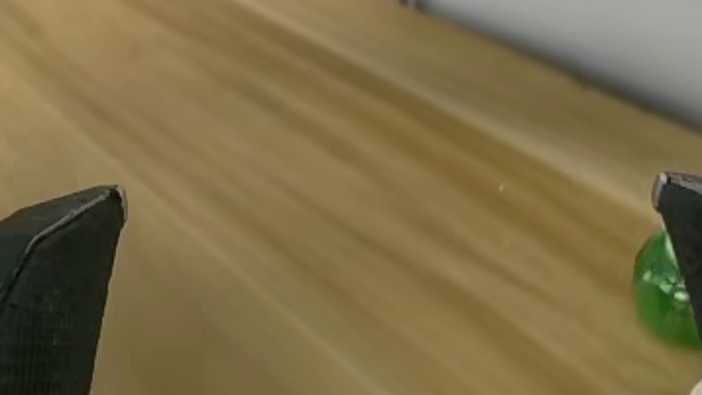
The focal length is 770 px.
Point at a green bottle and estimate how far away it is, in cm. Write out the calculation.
Pixel: (663, 295)
Endpoints: (648, 240), (674, 345)
Apparent size = sqrt((674 - 648)^2 + (345 - 240)^2) = 108 px
True size: about 4.4 cm
Distance from the camera = focal length * true size / apparent size = 770 * 4.4 / 108 = 31.4 cm
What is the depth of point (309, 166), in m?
0.424
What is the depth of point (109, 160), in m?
0.464
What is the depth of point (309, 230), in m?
0.394
